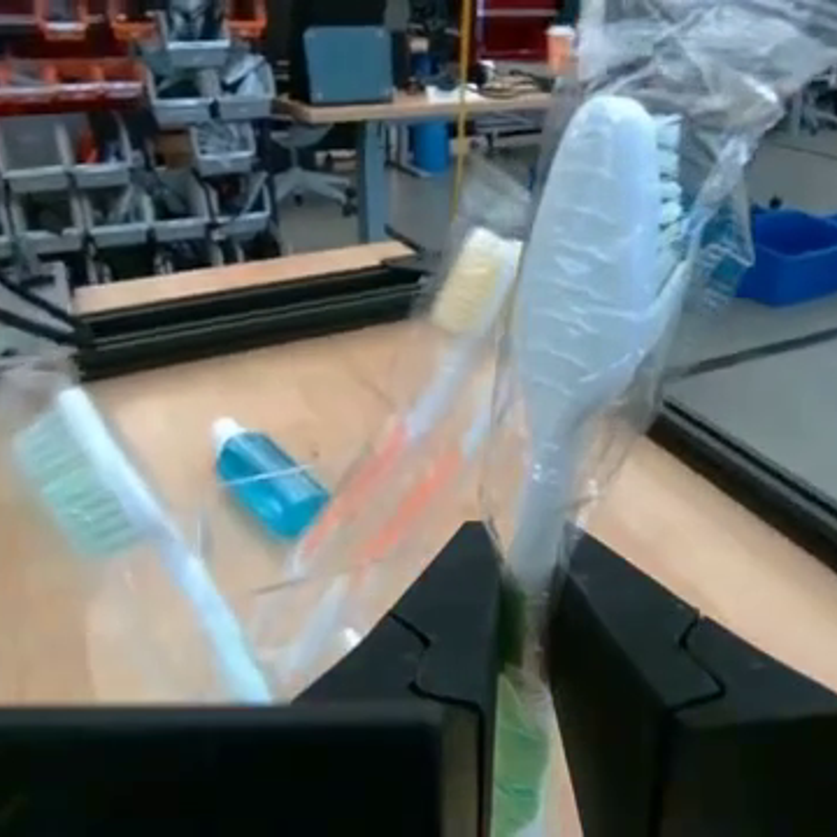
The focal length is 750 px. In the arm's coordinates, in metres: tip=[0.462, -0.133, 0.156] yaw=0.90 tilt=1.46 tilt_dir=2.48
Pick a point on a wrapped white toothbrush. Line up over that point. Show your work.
Wrapped white toothbrush: pixel (589, 277)
Going straight down, the gripper lands at: (516, 550)
Error right in the image: about 0.007 m
Error up in the image: about -0.005 m, ignoring height (the point only appears above the landing spot because of the viewpoint)
Image right, in the arm's axes = (cos(yaw), sin(yaw)) = (cos(0.90), sin(0.90)) = (0.622, 0.783)
Image up, in the arm's axes = (-sin(yaw), cos(yaw)) = (-0.783, 0.622)
Move = error right * image right + error up * image up = 0.007 * (0.622, 0.783) + (-0.005) * (-0.783, 0.622) = (0.008, 0.002) m
New position = tip + move = (0.462, -0.133) + (0.008, 0.002) = (0.470, -0.131) m
Length of the move = sqrt(0.008^2 + 0.002^2) = 0.008 m
Lined up to begin with (within 0.02 m)? 0.008 < 0.02, so yes
